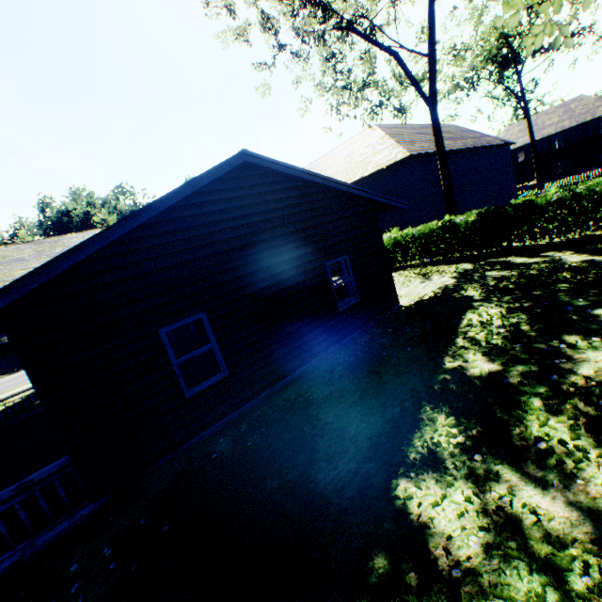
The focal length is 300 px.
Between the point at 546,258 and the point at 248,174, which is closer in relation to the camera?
the point at 248,174

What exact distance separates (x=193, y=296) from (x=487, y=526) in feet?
19.8

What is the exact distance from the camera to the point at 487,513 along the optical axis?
288 centimetres

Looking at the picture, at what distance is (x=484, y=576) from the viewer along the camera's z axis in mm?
2443

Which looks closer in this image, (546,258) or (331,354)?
(331,354)

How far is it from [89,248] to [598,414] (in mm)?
7506

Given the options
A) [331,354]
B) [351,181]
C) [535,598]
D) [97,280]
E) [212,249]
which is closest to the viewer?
[535,598]

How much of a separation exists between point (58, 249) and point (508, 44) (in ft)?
149

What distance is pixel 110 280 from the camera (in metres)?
5.69

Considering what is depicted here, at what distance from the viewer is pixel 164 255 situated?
20.7 ft

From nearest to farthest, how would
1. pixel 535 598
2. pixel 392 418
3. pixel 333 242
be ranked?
1. pixel 535 598
2. pixel 392 418
3. pixel 333 242

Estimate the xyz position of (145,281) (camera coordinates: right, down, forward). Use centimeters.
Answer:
(-313, -39, 606)

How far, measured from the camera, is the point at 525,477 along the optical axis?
303 centimetres

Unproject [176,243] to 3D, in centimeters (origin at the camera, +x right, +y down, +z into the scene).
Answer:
(-268, -124, 646)

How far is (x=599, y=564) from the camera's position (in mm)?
2184

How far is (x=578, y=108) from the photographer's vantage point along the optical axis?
4594 cm

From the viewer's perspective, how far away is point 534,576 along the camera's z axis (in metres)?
2.31

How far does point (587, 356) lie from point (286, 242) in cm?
649

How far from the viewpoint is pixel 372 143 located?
23.8 m

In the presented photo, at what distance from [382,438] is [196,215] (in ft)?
19.0

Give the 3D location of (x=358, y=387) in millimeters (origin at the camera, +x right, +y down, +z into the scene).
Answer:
(1115, 1659, 5801)

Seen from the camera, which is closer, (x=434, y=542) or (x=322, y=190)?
(x=434, y=542)

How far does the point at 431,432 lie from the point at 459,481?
724 millimetres
